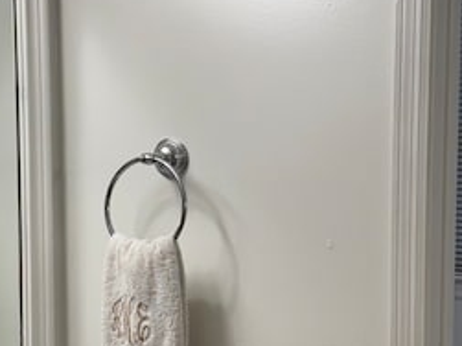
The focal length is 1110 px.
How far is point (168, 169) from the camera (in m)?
1.949
